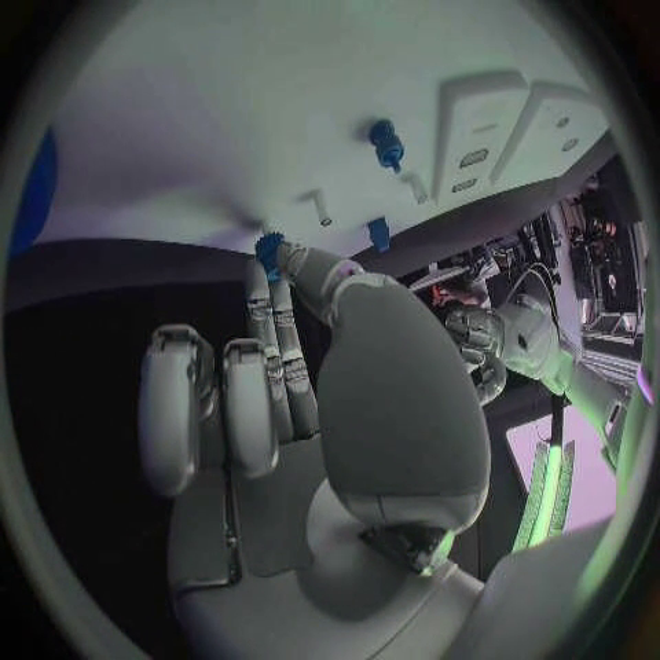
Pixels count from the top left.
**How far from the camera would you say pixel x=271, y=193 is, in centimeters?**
Around 9.4 centimeters.

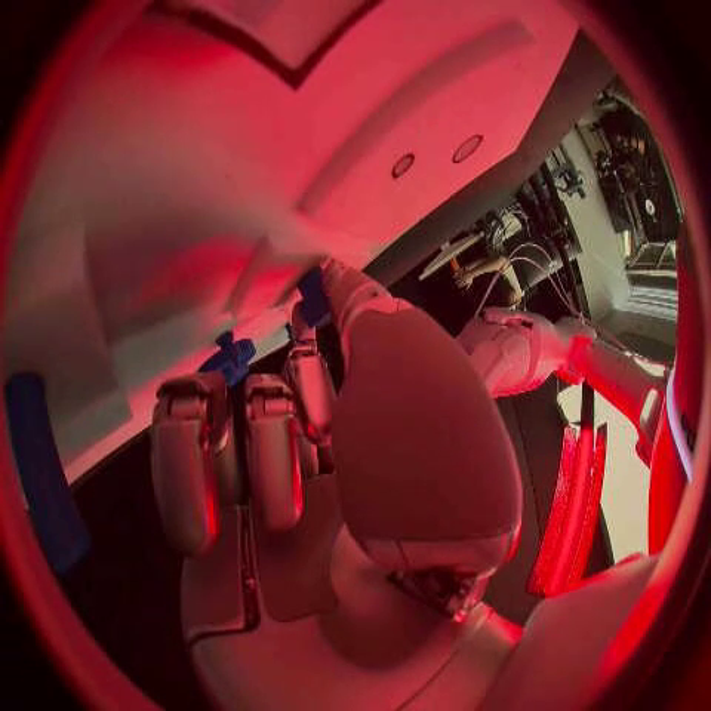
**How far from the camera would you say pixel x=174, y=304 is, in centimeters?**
Around 6.2 centimeters.

